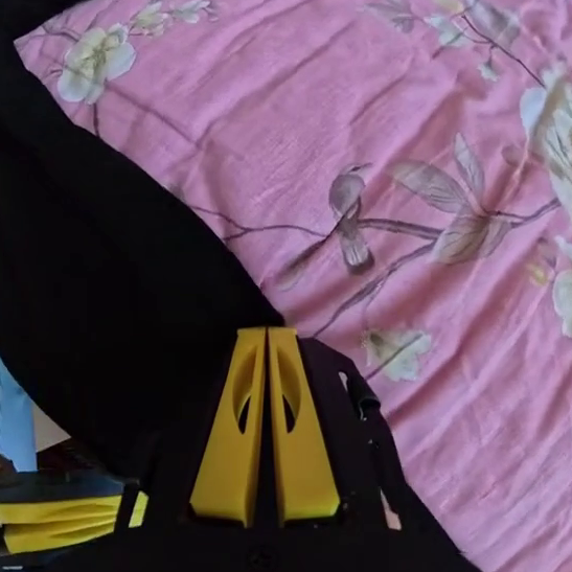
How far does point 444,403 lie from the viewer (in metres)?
0.140

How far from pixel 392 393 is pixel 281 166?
0.137m

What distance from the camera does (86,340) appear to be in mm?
143

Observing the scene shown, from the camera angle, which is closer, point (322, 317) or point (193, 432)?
point (193, 432)

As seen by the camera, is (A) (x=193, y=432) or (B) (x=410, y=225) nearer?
(A) (x=193, y=432)

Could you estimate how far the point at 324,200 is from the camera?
0.155m

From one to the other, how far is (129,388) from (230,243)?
0.100m

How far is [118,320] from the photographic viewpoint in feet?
0.477

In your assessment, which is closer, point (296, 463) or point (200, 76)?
point (296, 463)

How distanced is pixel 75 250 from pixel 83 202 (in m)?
0.030

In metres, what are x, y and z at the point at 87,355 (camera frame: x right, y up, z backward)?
(-0.117, -0.037, -0.143)

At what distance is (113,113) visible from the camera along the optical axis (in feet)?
0.550

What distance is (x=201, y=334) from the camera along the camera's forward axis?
0.147 metres

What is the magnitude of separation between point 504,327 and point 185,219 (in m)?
0.191

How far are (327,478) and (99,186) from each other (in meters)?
0.188

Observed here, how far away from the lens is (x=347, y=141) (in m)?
0.159

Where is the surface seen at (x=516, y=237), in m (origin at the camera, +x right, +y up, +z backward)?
(0.138, 0.034, -0.145)

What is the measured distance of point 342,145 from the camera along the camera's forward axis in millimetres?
159

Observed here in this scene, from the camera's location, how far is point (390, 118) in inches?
6.39

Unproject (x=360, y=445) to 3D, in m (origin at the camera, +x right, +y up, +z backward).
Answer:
(0.020, -0.040, -0.066)

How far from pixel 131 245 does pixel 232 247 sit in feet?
0.189
